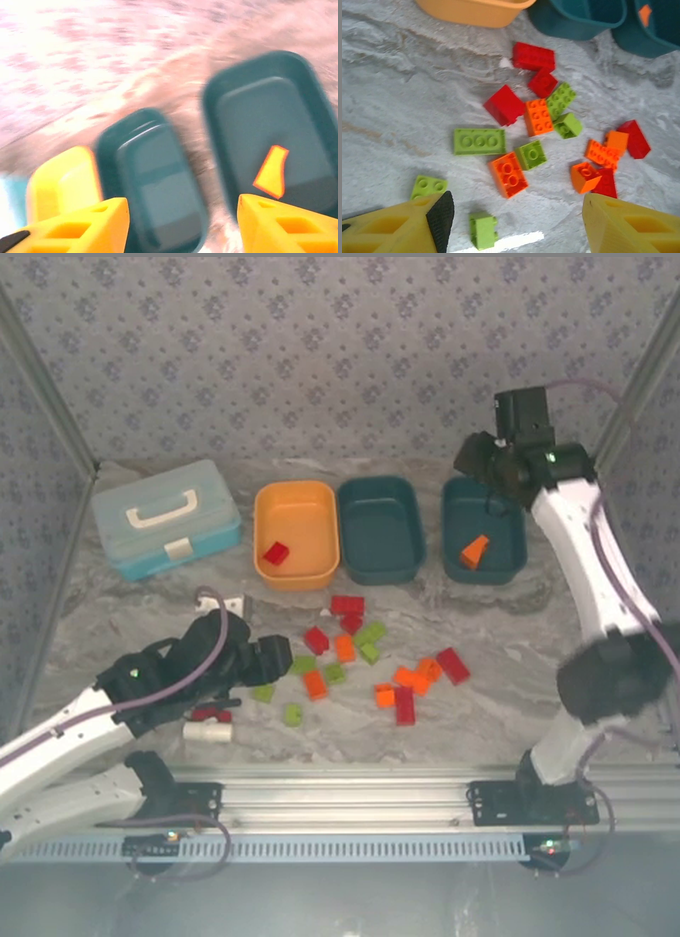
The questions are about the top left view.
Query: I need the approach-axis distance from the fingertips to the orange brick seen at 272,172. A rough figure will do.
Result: 18 centimetres
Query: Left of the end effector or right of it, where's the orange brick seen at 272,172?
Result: Right
